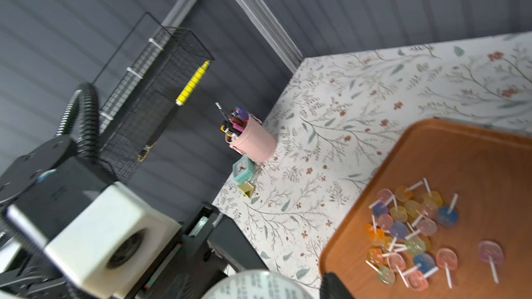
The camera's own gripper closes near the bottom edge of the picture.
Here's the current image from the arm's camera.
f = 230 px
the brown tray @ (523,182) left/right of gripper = right
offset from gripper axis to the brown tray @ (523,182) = 308 millimetres to the right, then 57 millimetres down
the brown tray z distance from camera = 269 millimetres
